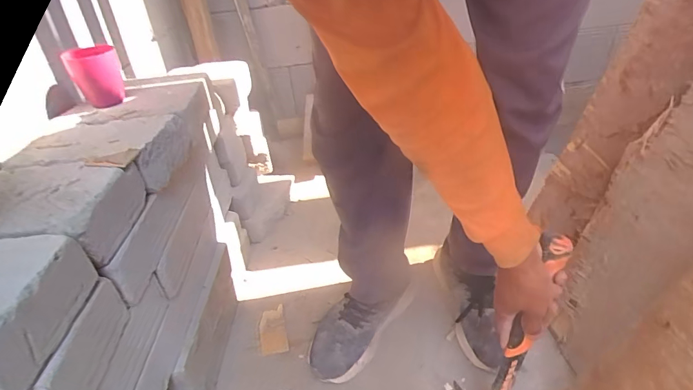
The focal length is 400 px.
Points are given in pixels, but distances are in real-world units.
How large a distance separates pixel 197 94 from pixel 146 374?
1.492 ft

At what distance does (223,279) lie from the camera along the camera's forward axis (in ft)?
2.656

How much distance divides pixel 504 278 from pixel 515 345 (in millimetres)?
118

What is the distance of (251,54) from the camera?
4.175ft

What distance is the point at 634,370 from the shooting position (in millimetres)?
473

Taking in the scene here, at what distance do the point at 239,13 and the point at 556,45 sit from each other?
1.025 m

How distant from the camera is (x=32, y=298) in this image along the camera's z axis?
0.369 meters

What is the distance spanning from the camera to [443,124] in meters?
0.398

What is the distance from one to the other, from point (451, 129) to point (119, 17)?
0.837m

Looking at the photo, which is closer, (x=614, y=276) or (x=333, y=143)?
(x=333, y=143)

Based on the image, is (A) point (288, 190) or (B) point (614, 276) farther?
(A) point (288, 190)

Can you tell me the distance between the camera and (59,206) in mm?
442

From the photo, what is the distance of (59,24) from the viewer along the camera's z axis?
696 millimetres

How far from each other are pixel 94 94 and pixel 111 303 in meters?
0.391

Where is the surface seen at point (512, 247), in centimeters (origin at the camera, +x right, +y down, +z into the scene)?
(18.8, 6.0, 45.8)

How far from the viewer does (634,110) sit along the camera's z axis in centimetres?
65.2

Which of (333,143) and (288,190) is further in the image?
(288,190)

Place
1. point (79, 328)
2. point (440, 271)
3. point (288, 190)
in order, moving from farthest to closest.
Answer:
point (288, 190)
point (440, 271)
point (79, 328)

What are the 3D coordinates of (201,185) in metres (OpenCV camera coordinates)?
(-0.277, -0.018, 0.773)

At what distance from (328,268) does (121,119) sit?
2.161 feet

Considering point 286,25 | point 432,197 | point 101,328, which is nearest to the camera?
point 101,328

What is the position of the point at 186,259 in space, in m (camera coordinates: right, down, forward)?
(-0.266, 0.107, 0.670)

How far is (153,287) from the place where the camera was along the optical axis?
1.870ft
